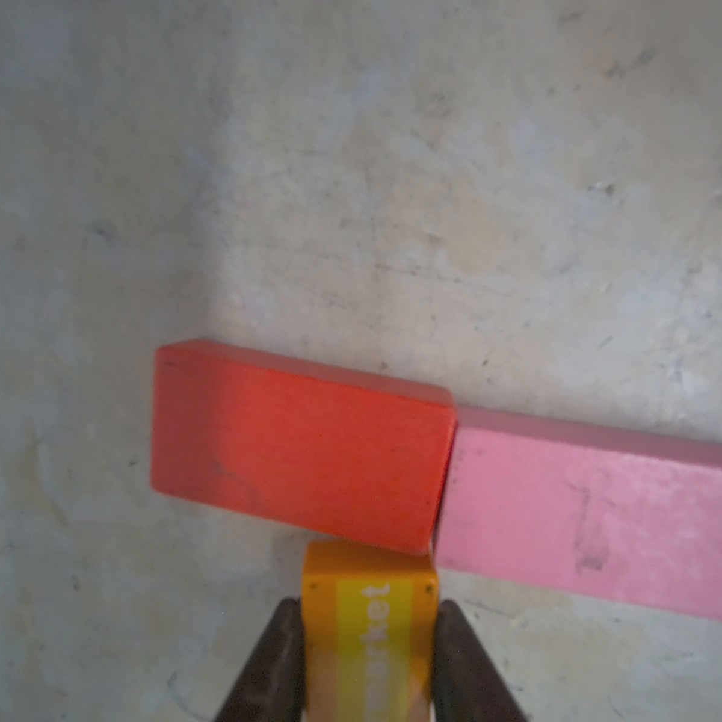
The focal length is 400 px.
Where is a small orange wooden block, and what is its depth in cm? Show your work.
Location: (368, 590)
Endpoints: (305, 631), (433, 631)
Apparent size = 433 - 305 = 128 px
Physical size ≈ 2.4 cm
Distance from the camera = focal length × physical size / apparent size = 400 × 2.4 / 128 = 7.5 cm
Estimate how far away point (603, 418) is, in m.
0.080
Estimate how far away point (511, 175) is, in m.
0.074
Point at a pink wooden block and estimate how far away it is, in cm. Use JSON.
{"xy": [649, 520], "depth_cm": 7.0}
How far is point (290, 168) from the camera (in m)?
0.078
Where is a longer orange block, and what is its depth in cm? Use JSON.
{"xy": [308, 444], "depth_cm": 7.3}
